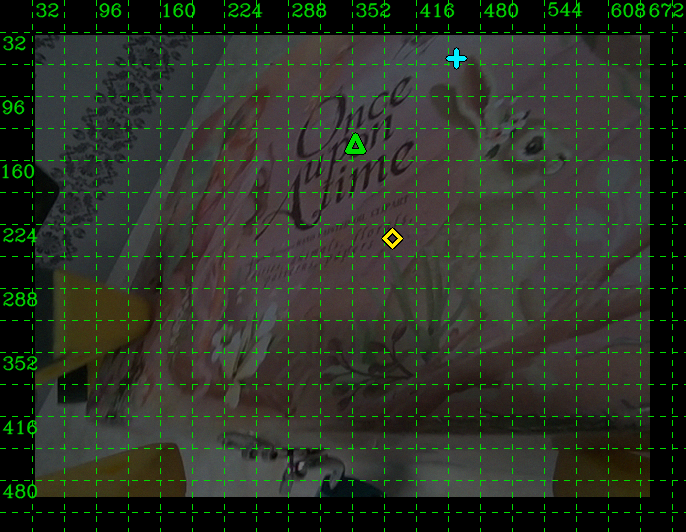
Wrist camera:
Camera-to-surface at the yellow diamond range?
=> 4.6 inches.
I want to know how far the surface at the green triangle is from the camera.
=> 5.9 inches.
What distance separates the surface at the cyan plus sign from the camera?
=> 5.1 inches.
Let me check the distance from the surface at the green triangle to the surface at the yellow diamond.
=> 1.8 inches.
